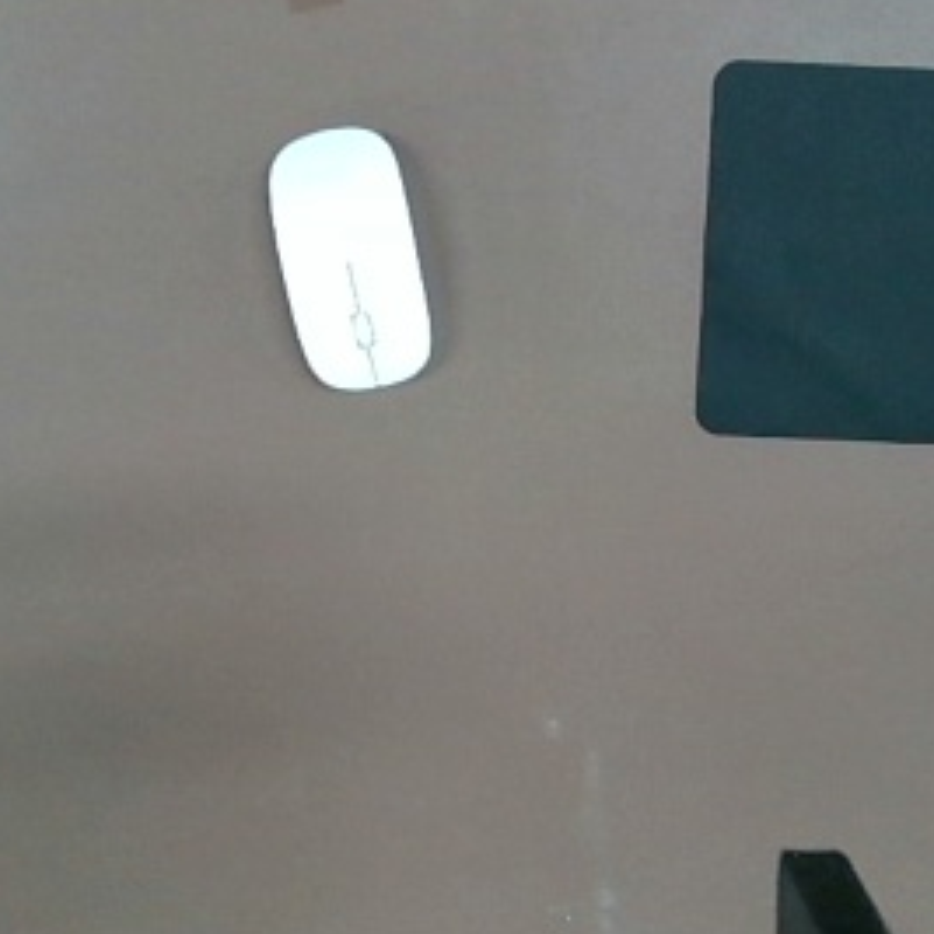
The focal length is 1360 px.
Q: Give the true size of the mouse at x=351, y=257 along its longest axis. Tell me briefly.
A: Approximately 11.3 cm.
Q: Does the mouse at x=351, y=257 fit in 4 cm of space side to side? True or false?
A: False.
